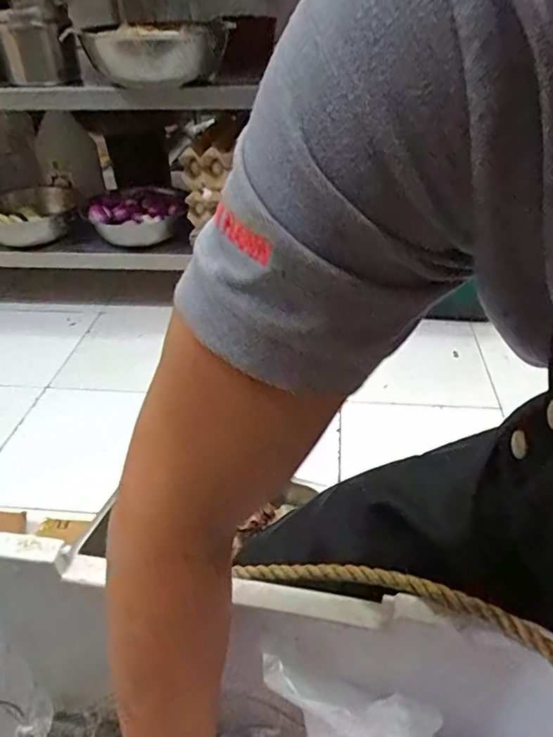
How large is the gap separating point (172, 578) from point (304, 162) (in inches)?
7.98

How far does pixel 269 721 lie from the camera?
1.549 feet

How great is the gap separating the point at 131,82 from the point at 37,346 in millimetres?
588

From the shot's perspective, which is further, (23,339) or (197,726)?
(23,339)

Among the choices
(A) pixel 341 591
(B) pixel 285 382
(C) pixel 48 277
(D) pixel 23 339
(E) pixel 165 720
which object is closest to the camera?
(B) pixel 285 382

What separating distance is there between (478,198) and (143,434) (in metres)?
0.184

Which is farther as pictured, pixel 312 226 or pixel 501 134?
pixel 312 226

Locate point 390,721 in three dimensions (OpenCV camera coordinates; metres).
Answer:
(0.066, 0.203, 0.302)

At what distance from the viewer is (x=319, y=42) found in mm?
159

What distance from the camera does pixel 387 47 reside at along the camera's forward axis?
14.8 centimetres

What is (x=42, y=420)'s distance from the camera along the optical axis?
38.50 inches

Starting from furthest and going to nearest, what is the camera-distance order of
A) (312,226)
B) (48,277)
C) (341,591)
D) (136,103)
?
(48,277)
(136,103)
(341,591)
(312,226)

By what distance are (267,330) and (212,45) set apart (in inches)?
40.94

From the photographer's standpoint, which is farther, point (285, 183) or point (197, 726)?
point (197, 726)

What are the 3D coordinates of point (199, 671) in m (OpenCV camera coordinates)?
(-0.045, 0.176, 0.306)

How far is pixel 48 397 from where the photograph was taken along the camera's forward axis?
3.385 feet

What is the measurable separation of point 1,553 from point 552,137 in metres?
0.397

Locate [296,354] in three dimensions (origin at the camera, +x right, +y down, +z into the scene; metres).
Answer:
(0.008, -0.005, 0.202)

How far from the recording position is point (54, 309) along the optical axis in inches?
51.85

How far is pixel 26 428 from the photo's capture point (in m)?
0.945

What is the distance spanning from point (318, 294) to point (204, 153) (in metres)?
0.960

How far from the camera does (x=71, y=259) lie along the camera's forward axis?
1.178 metres

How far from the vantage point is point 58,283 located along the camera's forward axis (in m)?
1.348
